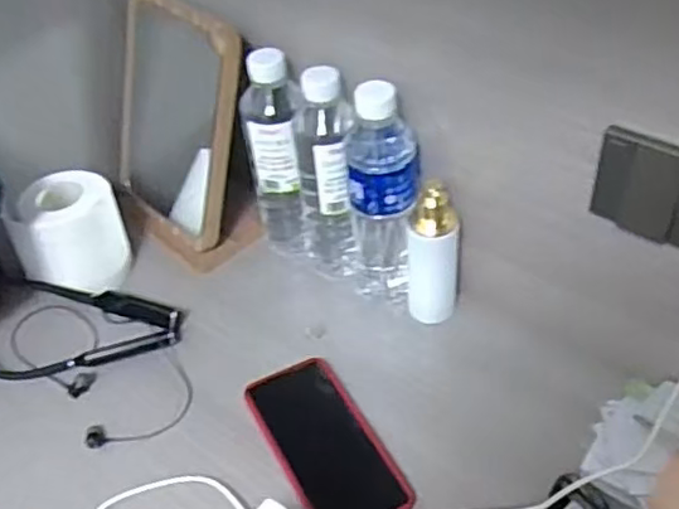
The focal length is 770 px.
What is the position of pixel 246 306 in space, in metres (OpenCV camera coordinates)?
(-0.090, 0.051, 0.743)

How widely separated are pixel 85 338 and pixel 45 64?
0.856 feet

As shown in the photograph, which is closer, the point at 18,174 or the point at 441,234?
the point at 441,234

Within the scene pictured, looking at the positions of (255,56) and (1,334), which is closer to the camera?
(255,56)

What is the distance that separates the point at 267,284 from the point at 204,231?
3.20 inches

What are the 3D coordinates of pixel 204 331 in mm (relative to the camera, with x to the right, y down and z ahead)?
(-126, 73, 722)

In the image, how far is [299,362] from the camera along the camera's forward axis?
0.689m

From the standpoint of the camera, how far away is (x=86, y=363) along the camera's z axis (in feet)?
2.312

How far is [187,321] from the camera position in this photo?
73.3 cm

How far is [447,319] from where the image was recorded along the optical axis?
714mm

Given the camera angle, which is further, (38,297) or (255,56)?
(38,297)

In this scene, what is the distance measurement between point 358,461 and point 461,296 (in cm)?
17.8

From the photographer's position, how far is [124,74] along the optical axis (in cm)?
79.9

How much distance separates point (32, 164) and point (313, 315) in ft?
0.991

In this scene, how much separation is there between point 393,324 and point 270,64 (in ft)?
0.860

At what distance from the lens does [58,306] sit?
2.523 feet

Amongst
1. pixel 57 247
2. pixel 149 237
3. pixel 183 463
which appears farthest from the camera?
pixel 149 237

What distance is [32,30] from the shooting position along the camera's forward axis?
0.708 metres

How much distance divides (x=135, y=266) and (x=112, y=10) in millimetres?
258

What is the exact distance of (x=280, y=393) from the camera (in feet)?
2.218

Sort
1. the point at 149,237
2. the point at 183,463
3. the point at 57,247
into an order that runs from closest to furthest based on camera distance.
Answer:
the point at 183,463
the point at 57,247
the point at 149,237

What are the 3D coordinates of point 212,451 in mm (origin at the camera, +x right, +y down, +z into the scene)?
(-105, 163, 638)

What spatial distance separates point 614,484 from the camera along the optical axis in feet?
1.858
